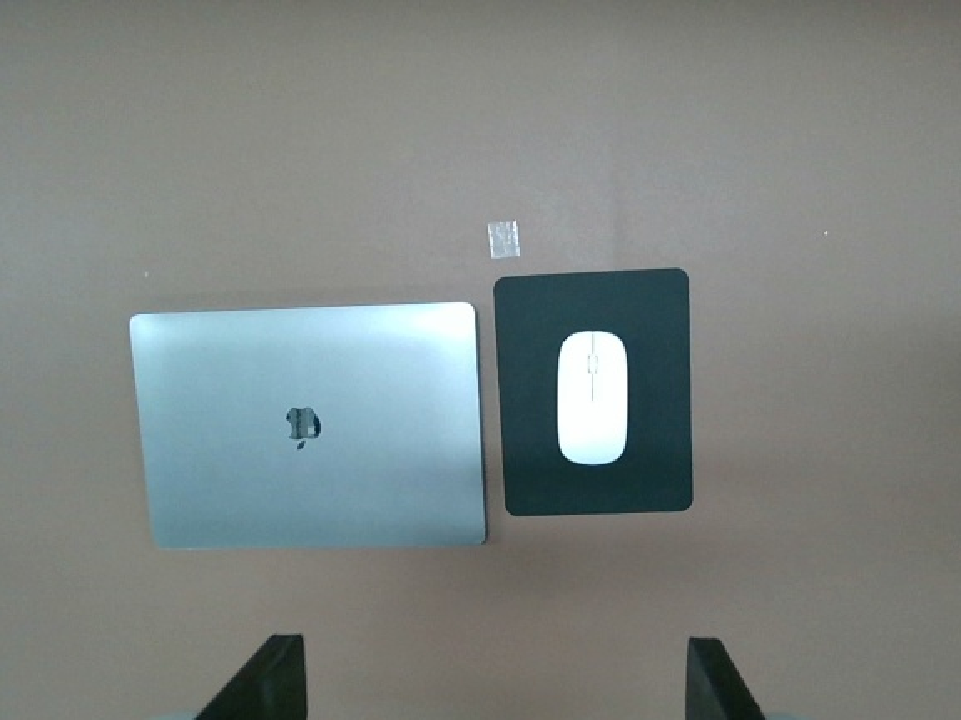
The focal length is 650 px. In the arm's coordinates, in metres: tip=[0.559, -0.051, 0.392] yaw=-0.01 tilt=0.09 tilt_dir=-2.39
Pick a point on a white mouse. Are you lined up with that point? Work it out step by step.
White mouse: pixel (594, 383)
Spot straight below the gripper: (556, 411)
Gap right in the image ≈ 0.032 m
Gap up in the image ≈ 0.023 m
Image right, in the arm's axes = (cos(yaw), sin(yaw)) = (cos(-0.01), sin(-0.01)) = (1.000, -0.010)
Image up, in the arm's axes = (-sin(yaw), cos(yaw)) = (0.010, 1.000)
Move = gap right × image right + gap up × image up = 0.032 × (1.000, -0.010) + 0.023 × (0.010, 1.000) = (0.032, 0.023) m
Goal = tip + move = (0.559, -0.051) + (0.032, 0.023) = (0.591, -0.028) m
Length of the move = √(0.032² + 0.023²) = 0.039 m
Lined up (within 0.02 m)? 0.039 ≥ 0.02, so no
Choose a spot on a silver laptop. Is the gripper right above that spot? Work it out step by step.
Silver laptop: pixel (301, 426)
Spot straight below the gripper: (556, 411)
Gap right in the image ≈ -0.222 m
Gap up in the image ≈ -0.011 m
Image right, in the arm's axes = (cos(yaw), sin(yaw)) = (cos(-0.01), sin(-0.01)) = (1.000, -0.010)
Image up, in the arm's axes = (-sin(yaw), cos(yaw)) = (0.010, 1.000)
Move = gap right × image right + gap up × image up = -0.222 × (1.000, -0.010) + (-0.011) × (0.010, 1.000) = (-0.222, -0.009) m
Goal = tip + move = (0.559, -0.051) + (-0.222, -0.009) = (0.337, -0.060) m
Length of the move = √((-0.222)² + (-0.009)²) = 0.222 m
Lined up (within 0.02 m)? 0.222 ≥ 0.02, so no
